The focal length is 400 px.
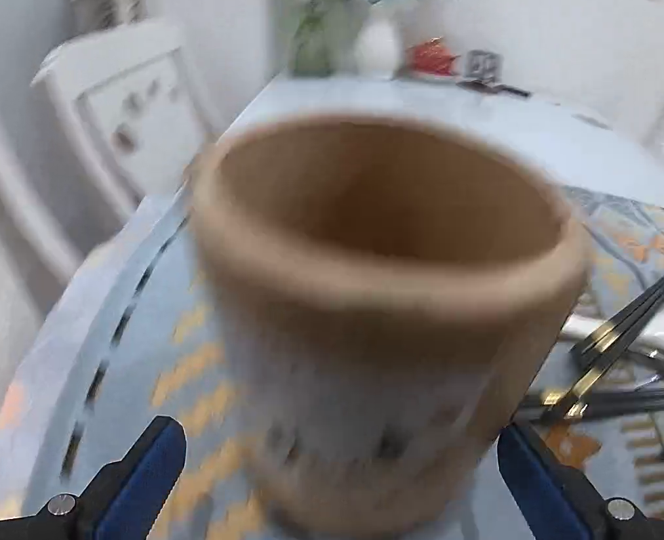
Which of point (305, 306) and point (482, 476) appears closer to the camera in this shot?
point (305, 306)

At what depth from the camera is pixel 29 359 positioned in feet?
0.641

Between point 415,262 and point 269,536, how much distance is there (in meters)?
0.117

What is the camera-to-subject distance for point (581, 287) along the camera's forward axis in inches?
2.75

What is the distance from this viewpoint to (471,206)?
0.117 meters

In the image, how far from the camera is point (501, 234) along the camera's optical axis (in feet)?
0.361

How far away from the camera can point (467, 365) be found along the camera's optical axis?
6.5 cm

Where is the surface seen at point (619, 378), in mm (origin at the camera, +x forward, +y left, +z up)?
(186, -169, -59)

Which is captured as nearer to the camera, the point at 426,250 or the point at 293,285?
the point at 293,285

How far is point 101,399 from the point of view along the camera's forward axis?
170 mm

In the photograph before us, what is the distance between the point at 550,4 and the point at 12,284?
1122mm

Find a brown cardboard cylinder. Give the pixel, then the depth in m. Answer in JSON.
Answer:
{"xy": [393, 290], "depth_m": 0.059}

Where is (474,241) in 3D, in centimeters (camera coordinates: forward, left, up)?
(12.0, -4.4, 1.0)

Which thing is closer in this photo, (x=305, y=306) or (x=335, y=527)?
(x=305, y=306)

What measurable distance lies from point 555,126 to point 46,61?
2.597 feet

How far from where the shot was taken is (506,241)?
4.29 inches

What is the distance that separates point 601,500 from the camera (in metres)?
0.062
